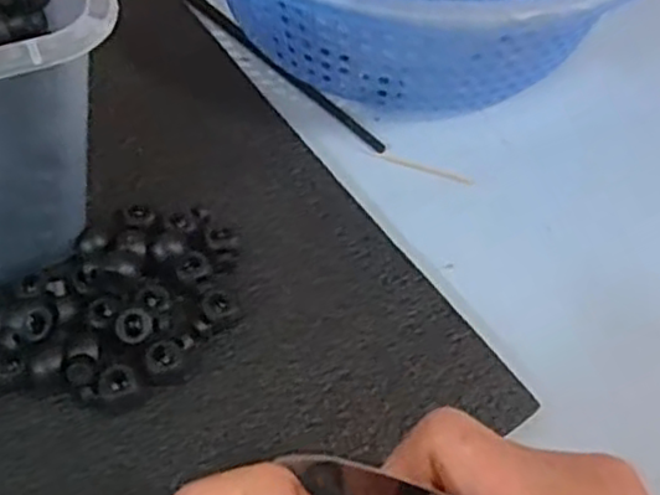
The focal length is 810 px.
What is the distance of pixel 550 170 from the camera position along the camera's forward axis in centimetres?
42.2

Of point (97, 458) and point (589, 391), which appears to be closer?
point (97, 458)

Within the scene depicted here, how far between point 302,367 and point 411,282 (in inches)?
2.54

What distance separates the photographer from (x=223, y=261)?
0.36m

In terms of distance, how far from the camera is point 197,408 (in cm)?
33.3

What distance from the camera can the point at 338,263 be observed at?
37.7cm

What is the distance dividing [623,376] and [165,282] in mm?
206

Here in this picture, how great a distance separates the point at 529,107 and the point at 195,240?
20.0 cm

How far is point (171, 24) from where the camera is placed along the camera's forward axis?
0.45 meters

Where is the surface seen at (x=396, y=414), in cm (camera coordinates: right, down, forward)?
(2.7, 6.7, 33.5)

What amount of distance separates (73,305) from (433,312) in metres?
0.15

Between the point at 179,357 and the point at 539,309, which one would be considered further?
the point at 539,309

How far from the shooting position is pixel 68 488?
1.026 ft

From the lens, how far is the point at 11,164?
0.962 ft

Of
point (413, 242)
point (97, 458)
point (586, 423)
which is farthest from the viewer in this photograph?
point (413, 242)

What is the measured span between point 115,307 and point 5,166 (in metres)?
0.08

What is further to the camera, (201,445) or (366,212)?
(366,212)

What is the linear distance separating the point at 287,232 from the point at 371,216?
0.137 feet

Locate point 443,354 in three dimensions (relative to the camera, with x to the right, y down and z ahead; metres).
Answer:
(0.049, 0.045, 0.352)

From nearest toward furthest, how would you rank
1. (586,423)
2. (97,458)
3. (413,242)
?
1. (97,458)
2. (586,423)
3. (413,242)

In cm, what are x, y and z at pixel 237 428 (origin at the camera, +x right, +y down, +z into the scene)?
(-3.6, 7.1, 33.0)

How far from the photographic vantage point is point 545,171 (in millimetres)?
422

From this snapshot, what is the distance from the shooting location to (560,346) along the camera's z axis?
0.37 m
